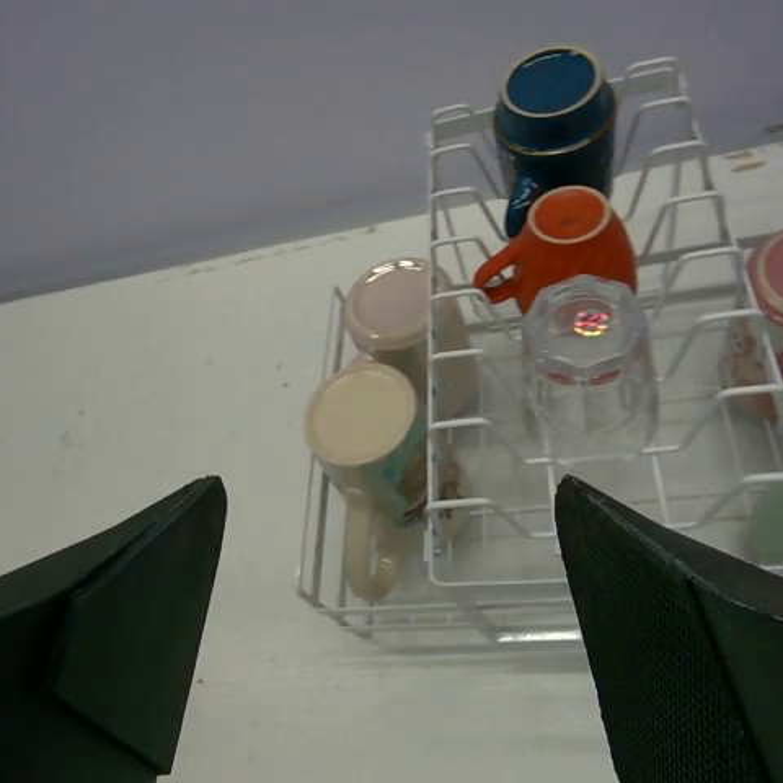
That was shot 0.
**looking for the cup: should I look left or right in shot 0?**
right

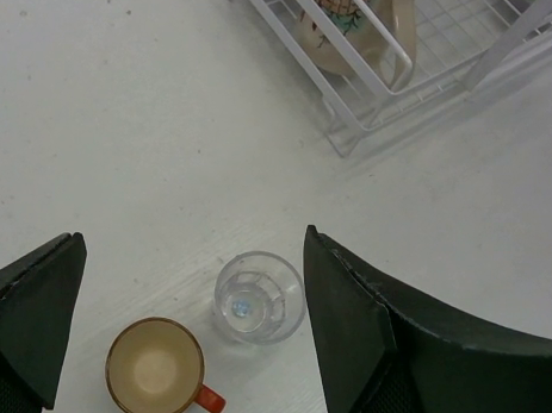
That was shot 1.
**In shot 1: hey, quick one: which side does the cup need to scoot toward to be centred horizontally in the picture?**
right

